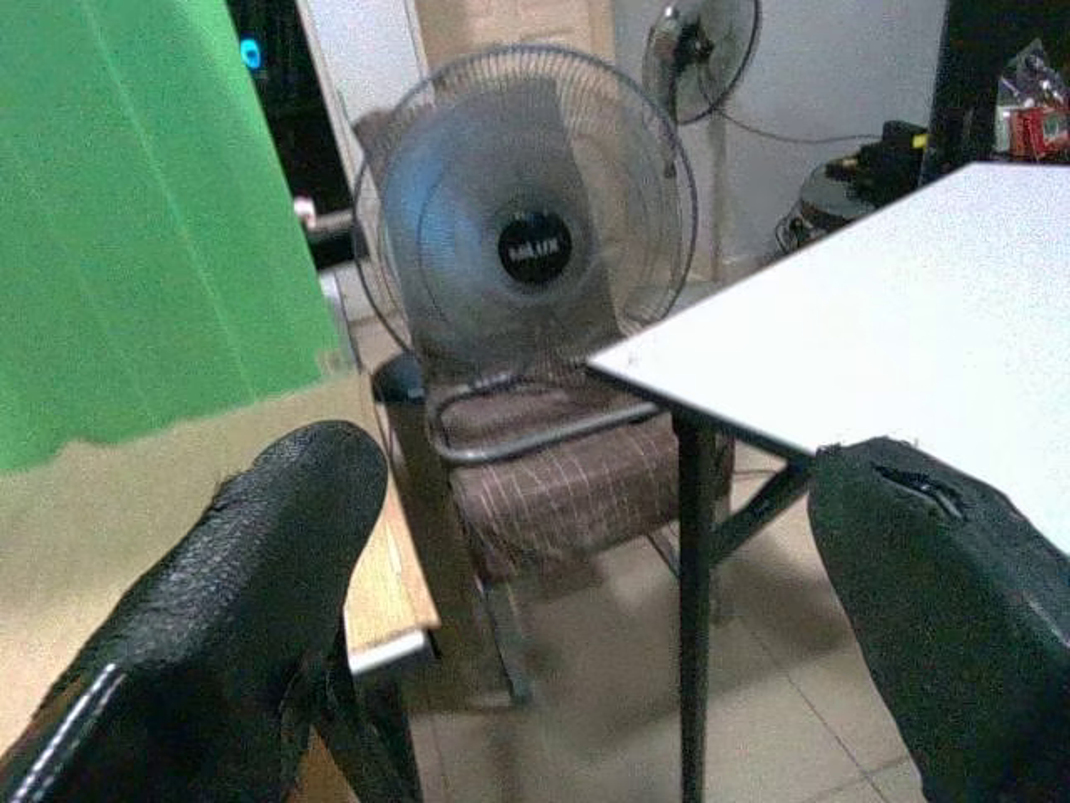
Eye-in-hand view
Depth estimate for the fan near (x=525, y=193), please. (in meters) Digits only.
0.832

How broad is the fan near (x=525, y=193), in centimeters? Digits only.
42.4

